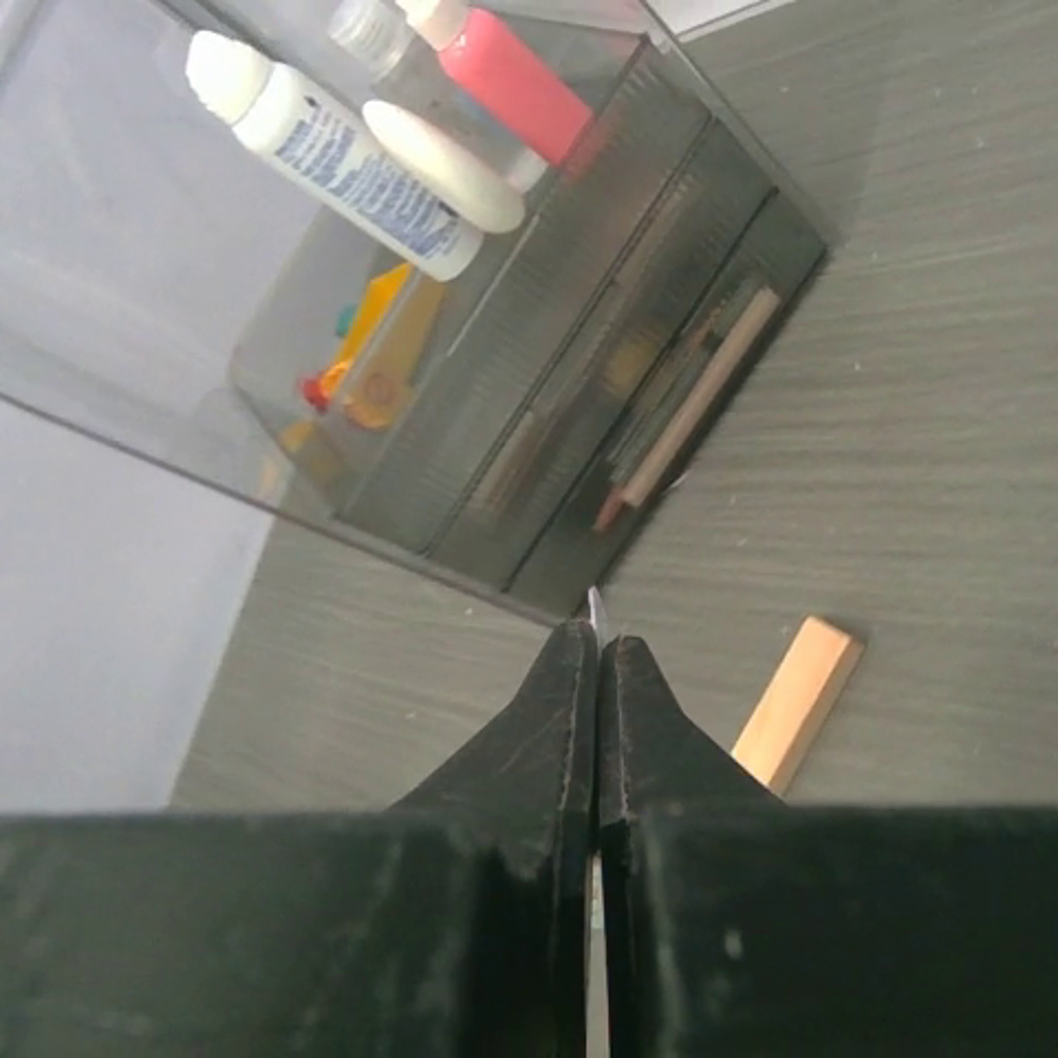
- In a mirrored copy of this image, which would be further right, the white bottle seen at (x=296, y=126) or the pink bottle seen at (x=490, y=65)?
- The white bottle
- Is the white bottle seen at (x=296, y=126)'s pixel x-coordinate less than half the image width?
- Yes
